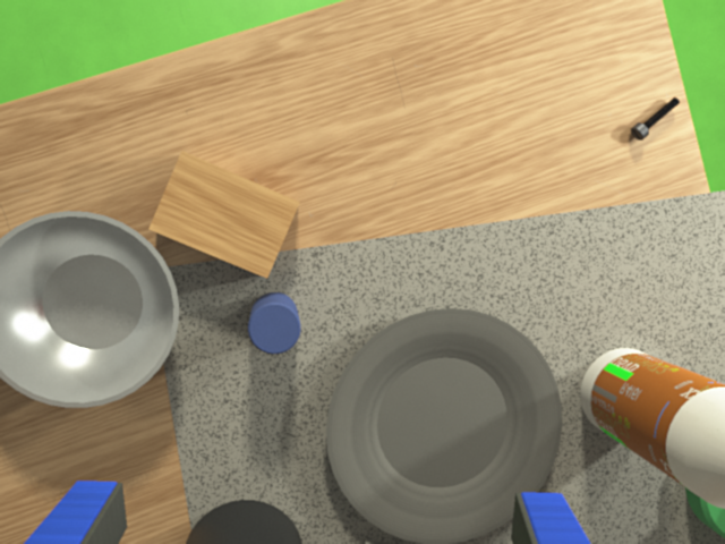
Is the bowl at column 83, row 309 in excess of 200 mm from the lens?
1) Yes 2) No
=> 1
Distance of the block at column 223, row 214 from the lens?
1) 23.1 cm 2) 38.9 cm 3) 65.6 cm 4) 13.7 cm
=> 2
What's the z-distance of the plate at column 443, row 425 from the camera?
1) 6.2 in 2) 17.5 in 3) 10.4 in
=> 2
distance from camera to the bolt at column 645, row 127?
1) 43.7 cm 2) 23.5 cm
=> 1
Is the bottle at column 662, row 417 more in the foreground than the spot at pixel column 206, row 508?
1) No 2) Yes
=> 2
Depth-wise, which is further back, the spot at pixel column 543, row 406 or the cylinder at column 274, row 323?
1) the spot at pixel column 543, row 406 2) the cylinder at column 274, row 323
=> 1
